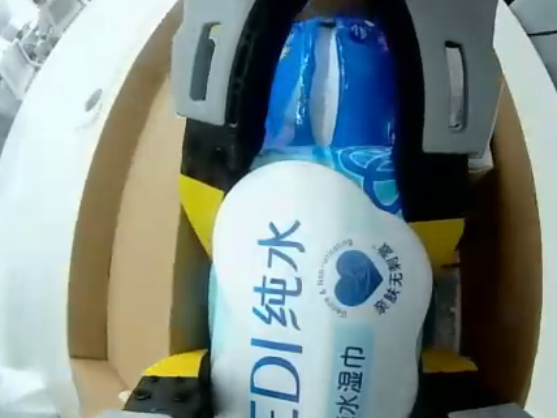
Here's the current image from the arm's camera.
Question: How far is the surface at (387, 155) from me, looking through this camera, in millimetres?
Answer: That's 99 millimetres.

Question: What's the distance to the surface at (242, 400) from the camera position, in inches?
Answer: Its depth is about 3.1 inches.

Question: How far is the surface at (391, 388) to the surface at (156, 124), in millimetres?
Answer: My estimate is 268 millimetres.

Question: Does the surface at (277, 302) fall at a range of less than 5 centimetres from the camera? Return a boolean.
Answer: false

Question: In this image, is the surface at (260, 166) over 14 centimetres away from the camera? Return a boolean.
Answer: false

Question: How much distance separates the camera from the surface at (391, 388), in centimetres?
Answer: Its depth is about 6.8 centimetres.

